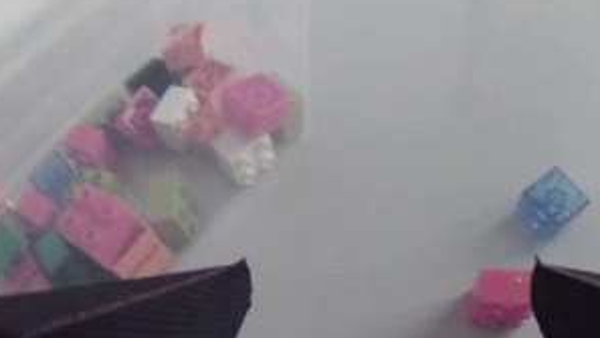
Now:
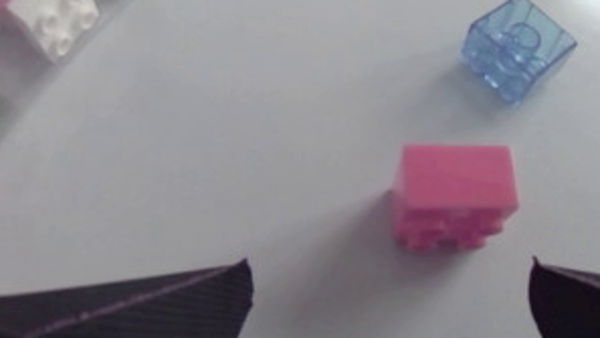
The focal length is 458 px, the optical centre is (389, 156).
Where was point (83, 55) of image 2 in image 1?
[263, 187]
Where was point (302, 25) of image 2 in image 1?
[415, 181]
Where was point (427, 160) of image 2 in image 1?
[494, 275]
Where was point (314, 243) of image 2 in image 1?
[423, 320]
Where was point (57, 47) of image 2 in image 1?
[246, 178]
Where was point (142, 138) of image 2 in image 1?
[313, 249]
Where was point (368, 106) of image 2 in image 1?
[457, 239]
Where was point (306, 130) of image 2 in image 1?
[419, 252]
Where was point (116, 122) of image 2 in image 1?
[293, 237]
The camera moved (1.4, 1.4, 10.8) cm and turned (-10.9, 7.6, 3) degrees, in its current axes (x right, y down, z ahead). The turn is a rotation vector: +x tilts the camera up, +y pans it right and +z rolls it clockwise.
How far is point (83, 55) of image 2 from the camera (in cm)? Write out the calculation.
Same point in image 1: (263, 187)
Lens distortion: too large to triangulate
Estimated depth ≈ 16.4 cm
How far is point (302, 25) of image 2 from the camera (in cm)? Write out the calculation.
Same point in image 1: (415, 181)
Lens distortion: small
Corrected for the turn = (415, 181) rotated by (10.9, -7.6, -3) degrees = (353, 94)
Parallax in y = 94 − 25 = 69 px
Pixels from centre = 94 − 156 = -62 px
Depth = (focal length × move down − pixels from centre × move ahead) / parallax = (458 × 1.4 − (-62) × 10.8) / 69 = (641.2 − (-669.6)) / 69 = 1310.8 / 69 = 19.0 cm
